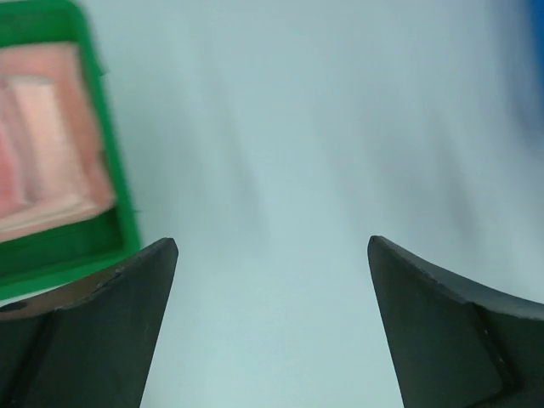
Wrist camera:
### Determine whether the green tray at (119, 204) or point (429, 330) is closer to the camera.
That would be point (429, 330).

### dist the green tray at (119, 204) to point (145, 280)?
Approximately 202mm.

### camera distance: point (385, 169) less than point (461, 304)? (yes/no)
no

